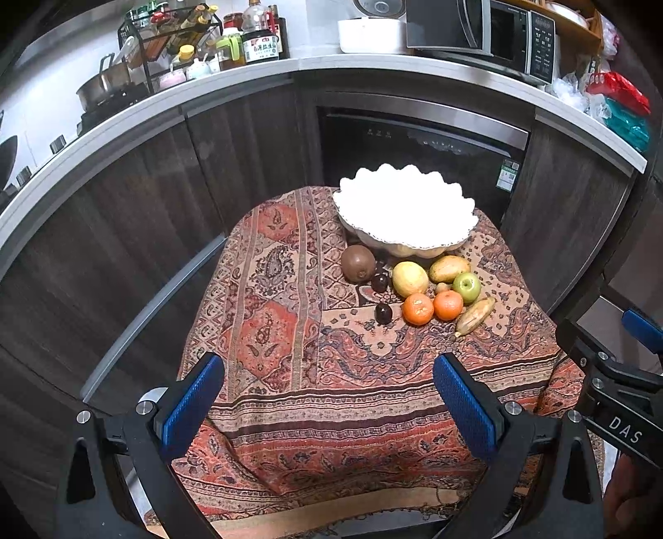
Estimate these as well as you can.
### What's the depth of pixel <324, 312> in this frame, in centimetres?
38.7 centimetres.

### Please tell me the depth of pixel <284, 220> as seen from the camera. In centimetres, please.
54.4 centimetres.

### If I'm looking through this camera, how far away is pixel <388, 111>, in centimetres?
54.8 centimetres.

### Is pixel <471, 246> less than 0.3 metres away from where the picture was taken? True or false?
False.

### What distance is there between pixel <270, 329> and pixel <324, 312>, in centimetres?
8.6 centimetres.

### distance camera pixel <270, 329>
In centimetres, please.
36.5 centimetres.

